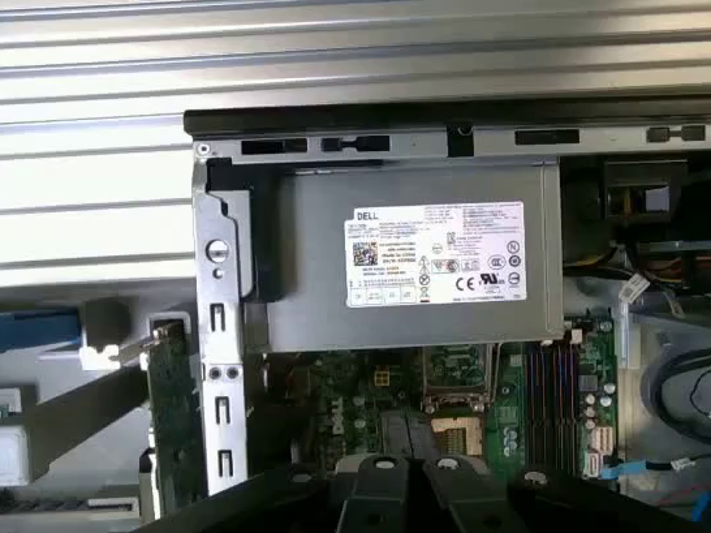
* **the surface at x=60, y=450 to the surface at x=416, y=132 straight line:** 24.2 centimetres.
* **the surface at x=416, y=132 depth value:** 21.2 centimetres.
* **the surface at x=108, y=138 depth (from camera):** 38.1 centimetres.
* **the surface at x=77, y=475 distance from lens:** 37.4 centimetres.
* **camera depth of the surface at x=645, y=319:** 35.0 centimetres.
* **the surface at x=578, y=286 camera range:** 37.3 centimetres.
